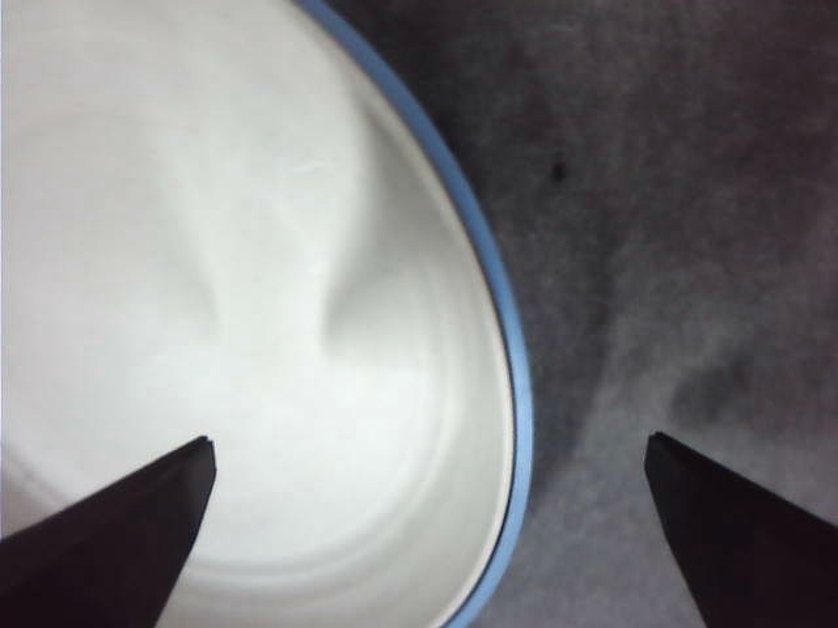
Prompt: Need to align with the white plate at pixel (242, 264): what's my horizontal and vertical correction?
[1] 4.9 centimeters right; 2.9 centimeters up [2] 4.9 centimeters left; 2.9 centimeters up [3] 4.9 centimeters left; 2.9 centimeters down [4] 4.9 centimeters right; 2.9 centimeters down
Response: 2

